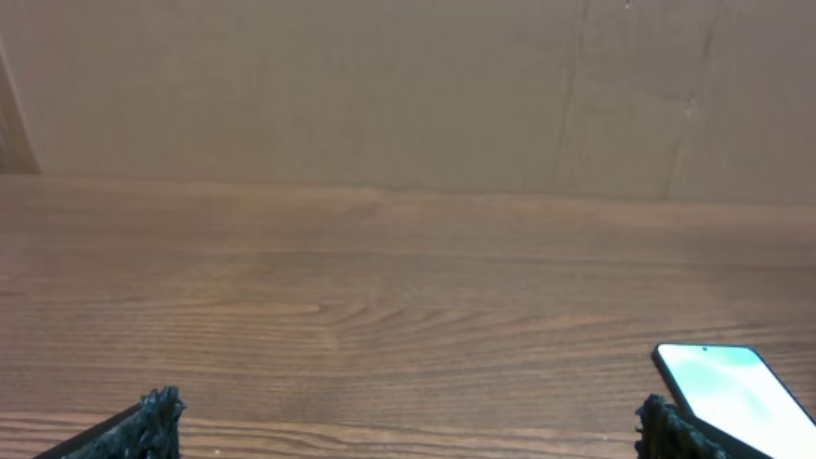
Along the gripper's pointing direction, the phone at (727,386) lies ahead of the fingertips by 7.2 inches.
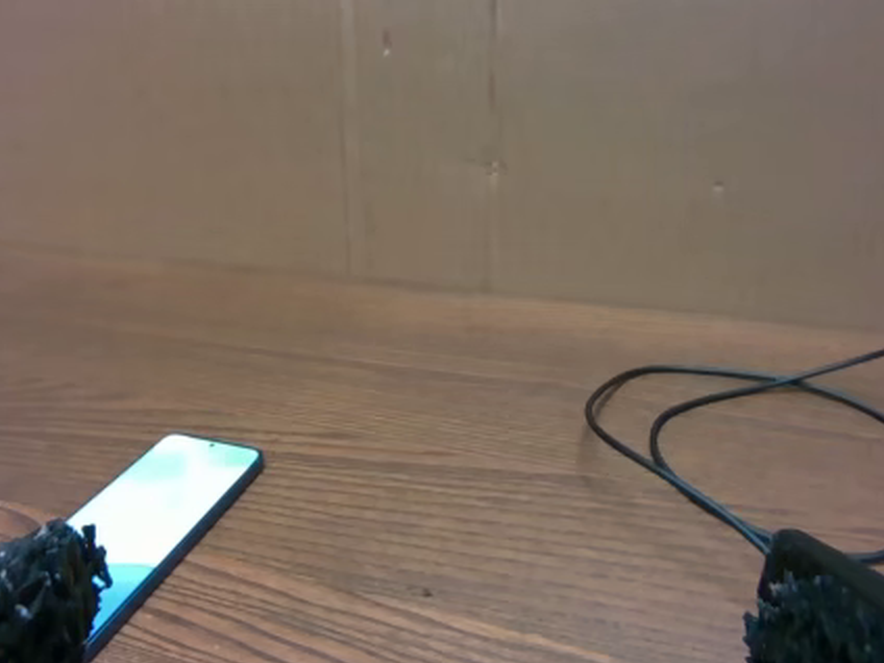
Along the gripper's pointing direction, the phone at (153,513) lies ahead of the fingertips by 8.6 inches.
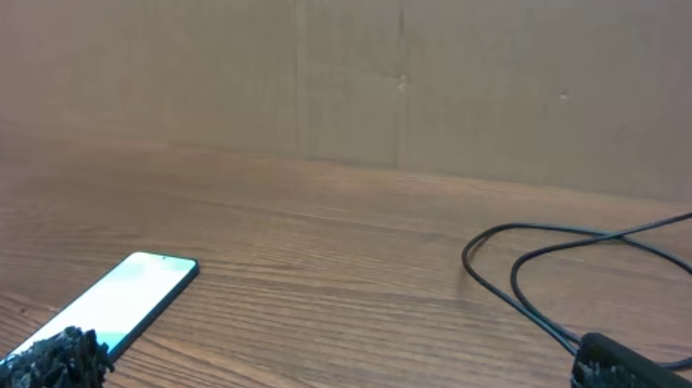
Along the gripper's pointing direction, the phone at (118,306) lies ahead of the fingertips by 9.6 inches.
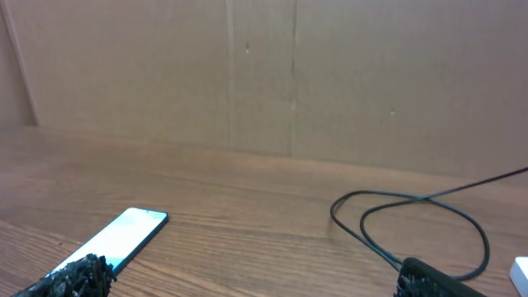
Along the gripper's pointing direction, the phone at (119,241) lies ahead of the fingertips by 9.6 inches.
